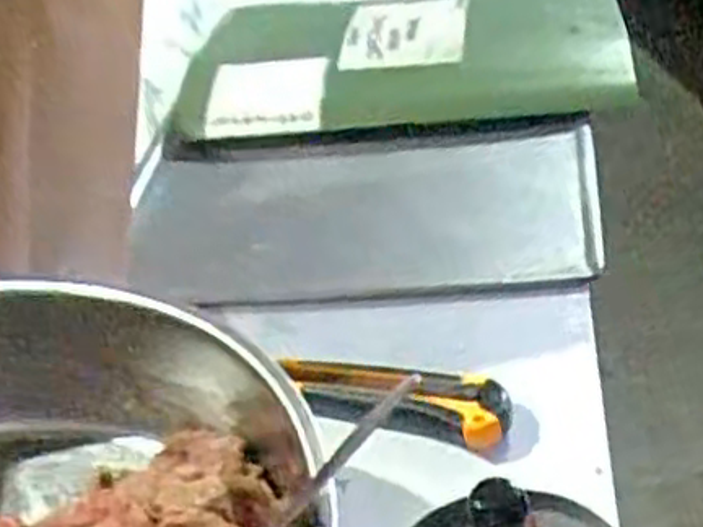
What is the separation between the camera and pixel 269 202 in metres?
0.755

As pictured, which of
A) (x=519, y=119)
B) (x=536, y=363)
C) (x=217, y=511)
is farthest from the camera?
(x=519, y=119)

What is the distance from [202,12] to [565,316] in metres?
0.643

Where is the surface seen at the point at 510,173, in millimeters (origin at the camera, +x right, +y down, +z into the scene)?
(111, -63, 737)

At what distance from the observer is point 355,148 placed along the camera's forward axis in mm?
792

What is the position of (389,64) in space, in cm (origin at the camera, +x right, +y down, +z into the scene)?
(3.2, -16.0, 86.3)

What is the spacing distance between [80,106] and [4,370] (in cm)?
28.2

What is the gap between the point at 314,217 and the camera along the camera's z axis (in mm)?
724

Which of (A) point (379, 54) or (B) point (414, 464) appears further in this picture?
(A) point (379, 54)

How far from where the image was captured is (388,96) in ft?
2.727

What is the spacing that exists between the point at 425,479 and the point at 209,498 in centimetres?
12.4

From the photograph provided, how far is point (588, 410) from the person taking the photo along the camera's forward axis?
53.0 cm

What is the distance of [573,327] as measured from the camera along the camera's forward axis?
597 millimetres

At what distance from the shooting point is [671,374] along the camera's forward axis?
5.300 ft

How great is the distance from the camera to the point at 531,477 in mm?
496

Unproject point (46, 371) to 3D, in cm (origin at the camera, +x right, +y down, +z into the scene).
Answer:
(-15.2, 5.5, 54.9)

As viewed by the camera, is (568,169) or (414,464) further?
(568,169)

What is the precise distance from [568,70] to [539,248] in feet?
0.677

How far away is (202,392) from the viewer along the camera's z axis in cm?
51.0

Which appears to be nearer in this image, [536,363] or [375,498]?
[375,498]

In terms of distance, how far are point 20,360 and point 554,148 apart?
396mm

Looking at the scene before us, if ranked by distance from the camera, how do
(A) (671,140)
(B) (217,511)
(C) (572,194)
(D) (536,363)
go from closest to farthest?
(B) (217,511), (D) (536,363), (C) (572,194), (A) (671,140)

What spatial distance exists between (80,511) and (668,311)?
56.10 inches
